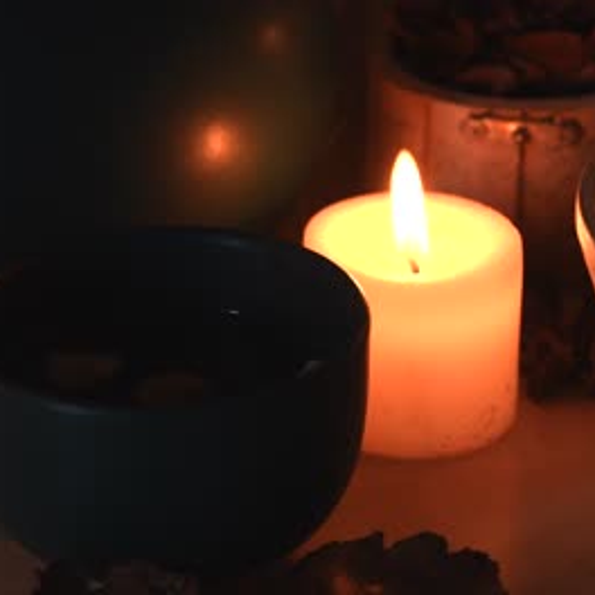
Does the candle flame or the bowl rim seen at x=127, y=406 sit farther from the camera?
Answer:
candle flame
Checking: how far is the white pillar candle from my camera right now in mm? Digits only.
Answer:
778
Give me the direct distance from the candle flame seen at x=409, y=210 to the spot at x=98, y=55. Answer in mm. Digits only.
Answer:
114
